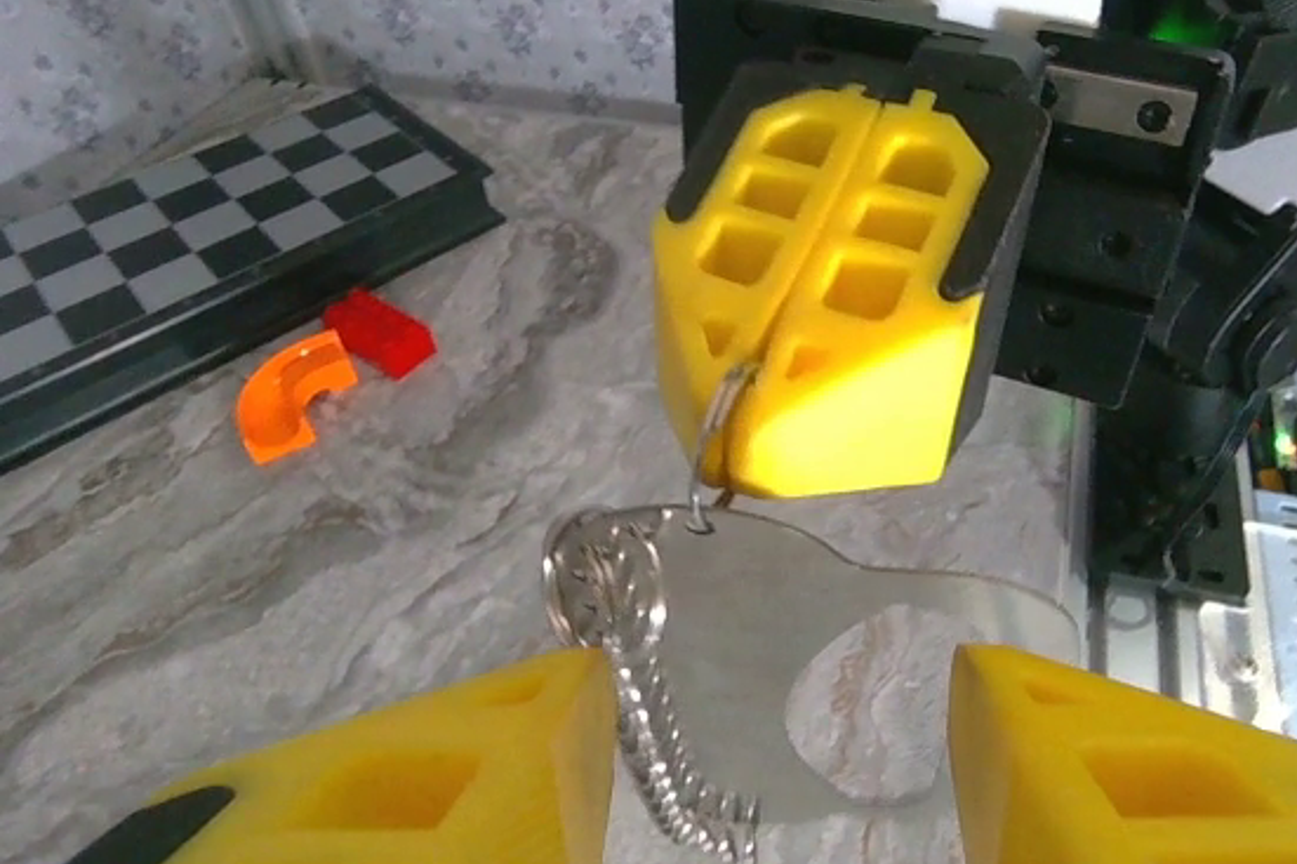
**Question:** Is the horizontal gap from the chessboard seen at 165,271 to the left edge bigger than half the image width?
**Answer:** no

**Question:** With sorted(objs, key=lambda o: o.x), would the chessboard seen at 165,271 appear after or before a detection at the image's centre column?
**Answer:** before

